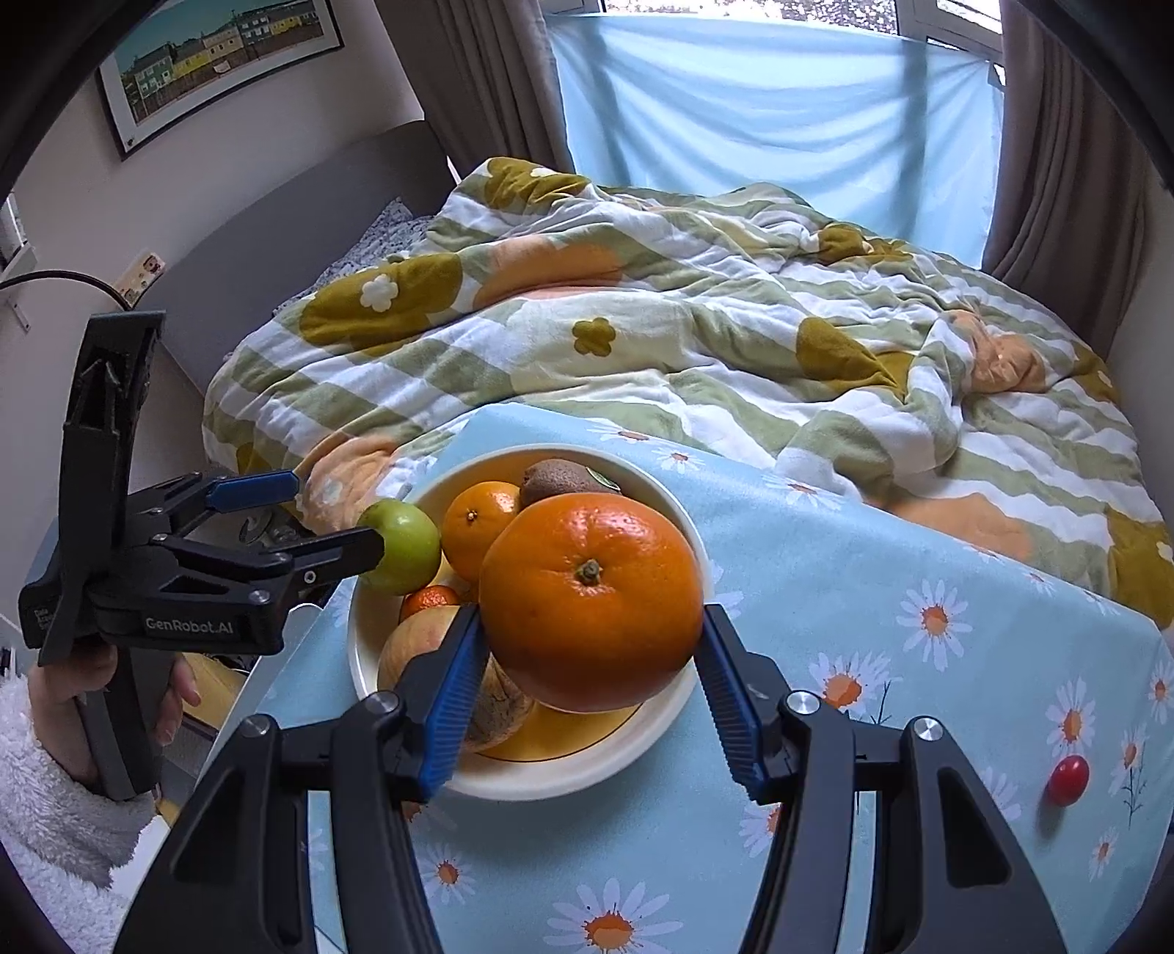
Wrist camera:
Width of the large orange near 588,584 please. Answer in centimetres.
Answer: 5.3 centimetres
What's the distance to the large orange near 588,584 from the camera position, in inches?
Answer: 3.8 inches
